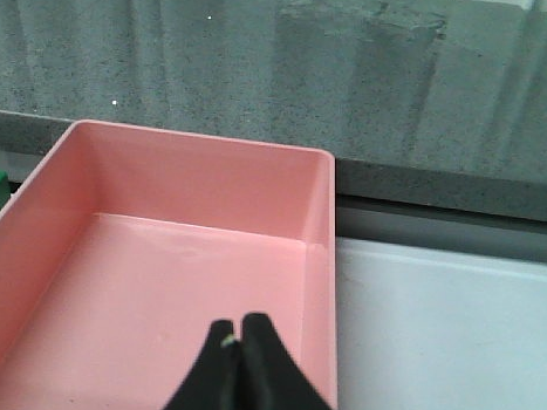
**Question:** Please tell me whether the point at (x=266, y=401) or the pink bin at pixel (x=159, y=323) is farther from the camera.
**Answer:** pink bin at pixel (x=159, y=323)

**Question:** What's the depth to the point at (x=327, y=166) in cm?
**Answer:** 50.4

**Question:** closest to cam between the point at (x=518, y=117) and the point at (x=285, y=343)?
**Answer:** point at (x=285, y=343)

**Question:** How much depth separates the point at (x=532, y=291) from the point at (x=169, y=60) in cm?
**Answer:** 13.6

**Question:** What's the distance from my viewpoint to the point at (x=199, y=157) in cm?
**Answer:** 51.5

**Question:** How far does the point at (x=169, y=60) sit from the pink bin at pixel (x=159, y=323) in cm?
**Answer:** 35.3

